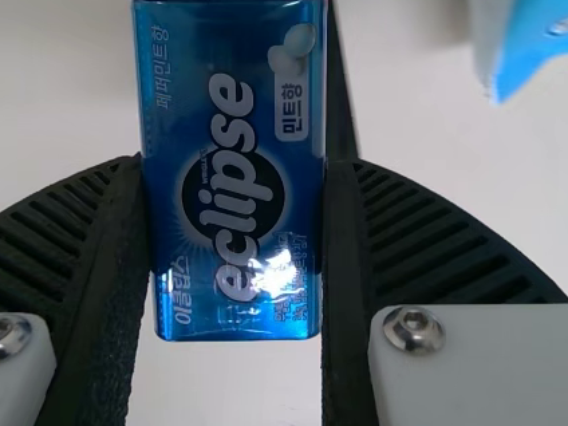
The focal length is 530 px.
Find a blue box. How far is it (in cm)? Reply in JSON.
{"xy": [231, 64], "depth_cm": 10.0}
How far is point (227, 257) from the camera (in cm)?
11.0
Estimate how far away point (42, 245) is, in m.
0.087
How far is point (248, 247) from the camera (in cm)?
11.0
